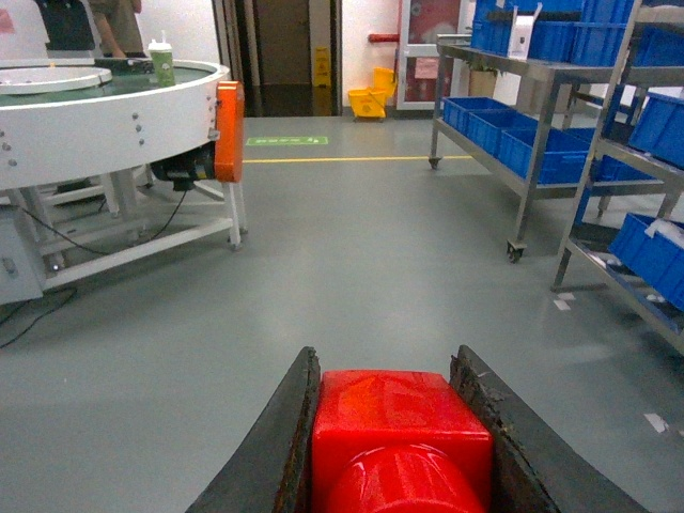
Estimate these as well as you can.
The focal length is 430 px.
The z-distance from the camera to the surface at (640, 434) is 1.285 m.
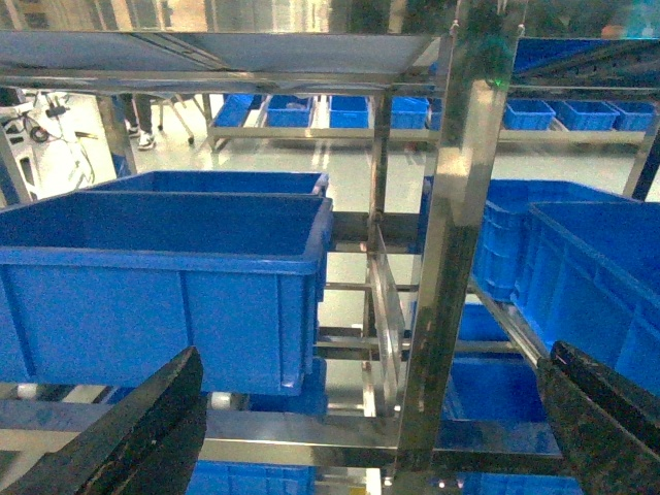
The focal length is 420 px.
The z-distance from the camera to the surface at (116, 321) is 0.459 m.
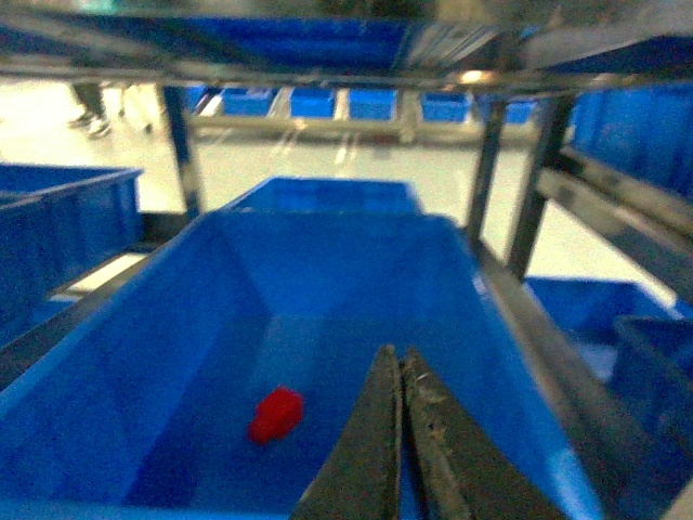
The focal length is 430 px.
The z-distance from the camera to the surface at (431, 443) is 0.077 m.
